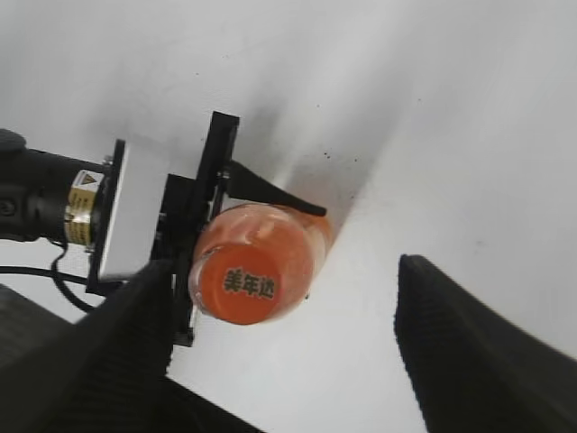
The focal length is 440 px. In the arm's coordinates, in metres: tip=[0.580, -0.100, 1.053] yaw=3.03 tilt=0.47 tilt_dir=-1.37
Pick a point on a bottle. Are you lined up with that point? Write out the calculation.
Bottle: at (261, 253)
Where the gripper would land: (309, 259)
Error right in the picture ≈ -0.016 m
Error up in the picture ≈ 0.006 m
Picture right, in the arm's axes = (cos(yaw), sin(yaw)) = (cos(3.03), sin(3.03)) = (-0.994, 0.111)
Picture up, in the arm's axes = (-sin(yaw), cos(yaw)) = (-0.111, -0.994)
Move = error right × picture right + error up × picture up = -0.016 × (-0.994, 0.111) + 0.006 × (-0.111, -0.994) = (0.015, -0.008) m
Target = tip + move = (0.580, -0.100) + (0.015, -0.008) = (0.595, -0.108) m
Length of the move = √(0.015² + (-0.008)²) = 0.017 m
Lined up (within 0.02 m)? 0.017 < 0.02, so yes
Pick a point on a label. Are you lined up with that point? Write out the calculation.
Label: at (87, 182)
Where the gripper would land: (309, 259)
Error right in the picture ≈ -0.143 m
Error up in the picture ≈ 0.039 m
Picture right, in the arm's axes = (cos(yaw), sin(yaw)) = (cos(3.03), sin(3.03)) = (-0.994, 0.111)
Picture up, in the arm's axes = (-sin(yaw), cos(yaw)) = (-0.111, -0.994)
Move = error right × picture right + error up × picture up = -0.143 × (-0.994, 0.111) + 0.039 × (-0.111, -0.994) = (0.138, -0.055) m
Target = tip + move = (0.580, -0.100) + (0.138, -0.055) = (0.718, -0.155) m
Length of the move = √(0.138² + (-0.055)²) = 0.149 m
Lined up (within 0.02 m)? 0.149 ≥ 0.02, so no
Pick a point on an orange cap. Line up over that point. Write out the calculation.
Orange cap: at (239, 279)
Where the gripper would land: (309, 259)
Error right in the picture ≈ -0.024 m
Error up in the picture ≈ -0.003 m
Picture right, in the arm's axes = (cos(yaw), sin(yaw)) = (cos(3.03), sin(3.03)) = (-0.994, 0.111)
Picture up, in the arm's axes = (-sin(yaw), cos(yaw)) = (-0.111, -0.994)
Move = error right × picture right + error up × picture up = -0.024 × (-0.994, 0.111) + (-0.003) × (-0.111, -0.994) = (0.024, 0.000) m
Target = tip + move = (0.580, -0.100) + (0.024, 0.000) = (0.604, -0.100) m
Length of the move = √(0.024² + 0.000²) = 0.024 m
Lined up to begin with (within 0.02 m)? 0.024 ≥ 0.02, so no
